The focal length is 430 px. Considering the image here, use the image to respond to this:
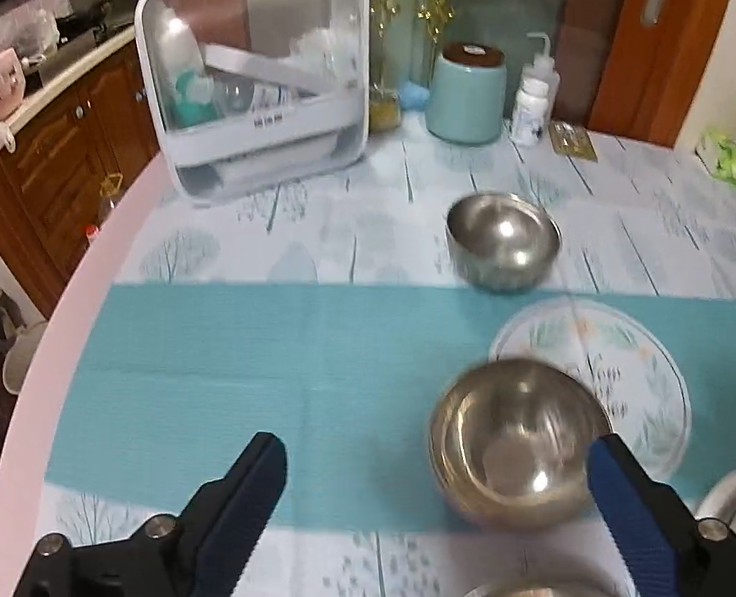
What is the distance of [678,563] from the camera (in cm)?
5.3

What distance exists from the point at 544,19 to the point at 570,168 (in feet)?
0.907

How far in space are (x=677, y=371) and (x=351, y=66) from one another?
0.489 m

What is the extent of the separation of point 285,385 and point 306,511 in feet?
0.352

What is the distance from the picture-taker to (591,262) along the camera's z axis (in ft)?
1.426

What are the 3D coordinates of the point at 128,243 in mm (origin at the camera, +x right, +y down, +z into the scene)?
(-300, -71, 476)

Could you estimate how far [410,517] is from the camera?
0.276 m

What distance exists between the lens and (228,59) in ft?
1.266

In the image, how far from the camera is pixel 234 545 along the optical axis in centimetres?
7.9

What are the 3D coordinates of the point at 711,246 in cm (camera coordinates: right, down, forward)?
(47.2, -8.3, 45.9)

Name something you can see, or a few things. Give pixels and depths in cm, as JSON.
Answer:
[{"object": "green tissue pack", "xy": [732, 158], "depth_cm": 56.3}, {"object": "white dish rack", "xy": [259, 74], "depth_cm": 40.7}, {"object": "white bottle", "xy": [533, 109], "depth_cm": 54.8}, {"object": "teal canister", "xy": [467, 92], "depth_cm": 52.8}]

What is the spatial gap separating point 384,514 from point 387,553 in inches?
1.15

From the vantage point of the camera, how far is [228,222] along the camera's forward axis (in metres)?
0.488

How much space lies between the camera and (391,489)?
0.291 m

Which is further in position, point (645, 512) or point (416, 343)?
point (416, 343)

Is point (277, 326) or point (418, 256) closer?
point (277, 326)

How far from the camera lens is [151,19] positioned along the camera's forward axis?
1.080 ft

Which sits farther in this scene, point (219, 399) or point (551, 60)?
point (551, 60)
